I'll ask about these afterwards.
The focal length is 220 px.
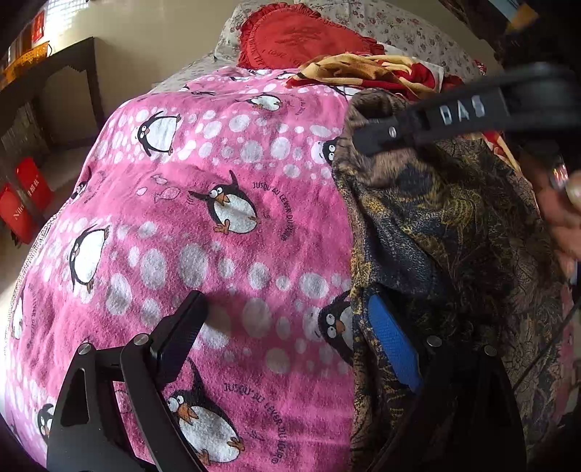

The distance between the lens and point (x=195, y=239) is 12.6cm.
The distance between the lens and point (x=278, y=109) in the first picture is 19.3cm.
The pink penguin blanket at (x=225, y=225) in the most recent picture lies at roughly 13.6cm from the camera.
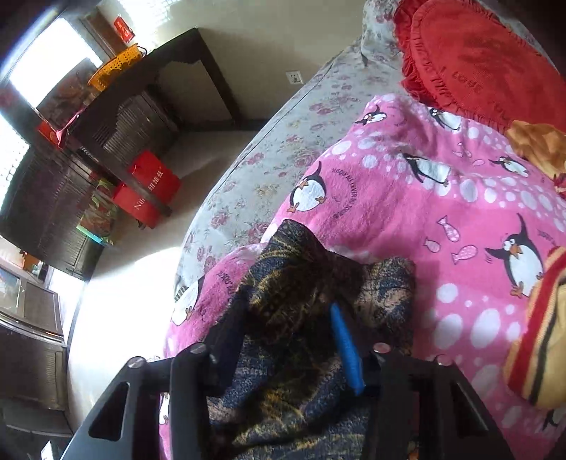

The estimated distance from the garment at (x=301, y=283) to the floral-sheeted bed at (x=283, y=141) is 22.9cm.
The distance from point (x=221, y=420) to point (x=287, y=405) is 3.8cm.
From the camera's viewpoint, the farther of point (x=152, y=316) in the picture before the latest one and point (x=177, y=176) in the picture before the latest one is point (x=177, y=176) in the picture before the latest one.
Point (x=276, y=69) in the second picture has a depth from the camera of 81.2cm.
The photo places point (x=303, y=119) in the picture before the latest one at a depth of 19.1cm.
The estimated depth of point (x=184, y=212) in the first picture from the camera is 13.4cm.
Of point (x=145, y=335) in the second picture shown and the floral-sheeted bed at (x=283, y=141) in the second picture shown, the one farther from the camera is point (x=145, y=335) in the second picture shown.
